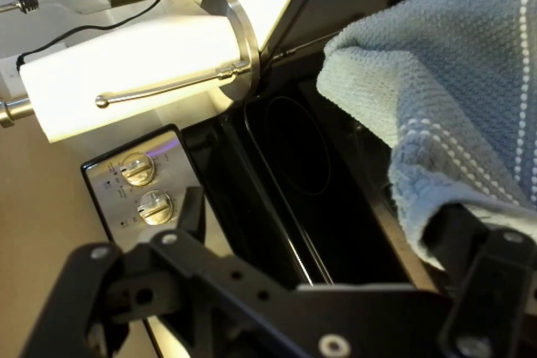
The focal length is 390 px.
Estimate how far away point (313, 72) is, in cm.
46.8
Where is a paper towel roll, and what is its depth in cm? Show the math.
Pixel: (171, 48)
Edges: (32, 104), (234, 35)
Apparent size = √((234 - 32)² + (104 - 35)²) = 213 px
Real size ≈ 28.0 cm
Depth = focal length × real size / apparent size = 390 × 28.0 / 213 = 51.3 cm
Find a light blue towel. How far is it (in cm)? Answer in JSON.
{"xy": [450, 71], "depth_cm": 27.4}
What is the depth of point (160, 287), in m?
0.113
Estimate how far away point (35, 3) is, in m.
0.590
